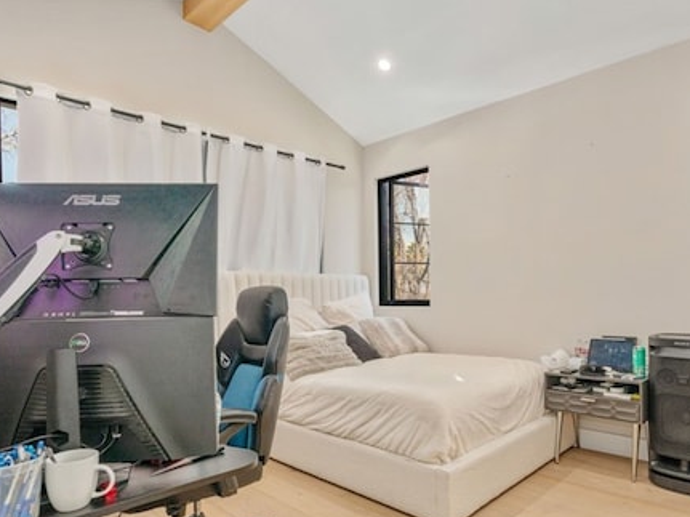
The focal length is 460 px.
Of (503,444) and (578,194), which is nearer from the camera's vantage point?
(503,444)

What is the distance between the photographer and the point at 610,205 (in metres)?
2.98

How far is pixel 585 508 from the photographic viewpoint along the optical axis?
7.09 ft

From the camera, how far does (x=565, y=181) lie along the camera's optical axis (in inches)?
127

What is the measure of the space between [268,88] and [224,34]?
0.50 meters

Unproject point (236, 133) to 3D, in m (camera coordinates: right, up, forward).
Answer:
(-0.86, 1.01, 4.00)

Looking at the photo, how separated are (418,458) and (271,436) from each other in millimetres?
760

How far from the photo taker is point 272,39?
156 inches

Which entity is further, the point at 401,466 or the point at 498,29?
the point at 498,29

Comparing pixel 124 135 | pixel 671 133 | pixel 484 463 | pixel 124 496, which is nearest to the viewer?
pixel 124 496

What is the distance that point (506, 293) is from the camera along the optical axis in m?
3.55

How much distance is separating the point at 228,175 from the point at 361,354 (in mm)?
1754

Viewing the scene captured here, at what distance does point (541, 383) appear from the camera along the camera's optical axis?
2.84m

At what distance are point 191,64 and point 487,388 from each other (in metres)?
3.22

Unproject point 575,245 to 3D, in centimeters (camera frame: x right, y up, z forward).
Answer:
(167, 9, 315)

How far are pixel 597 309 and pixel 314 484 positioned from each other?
86.6 inches

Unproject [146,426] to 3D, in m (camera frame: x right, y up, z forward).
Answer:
(-0.38, -0.33, 0.94)

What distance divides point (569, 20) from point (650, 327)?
2.05 meters

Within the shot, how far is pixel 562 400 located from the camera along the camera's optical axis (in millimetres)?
2748

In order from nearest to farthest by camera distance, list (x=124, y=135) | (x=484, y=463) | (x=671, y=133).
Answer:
(x=484, y=463) < (x=671, y=133) < (x=124, y=135)

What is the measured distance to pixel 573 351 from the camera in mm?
3096

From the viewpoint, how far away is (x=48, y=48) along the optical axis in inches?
126

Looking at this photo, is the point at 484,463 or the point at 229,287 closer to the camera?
the point at 484,463
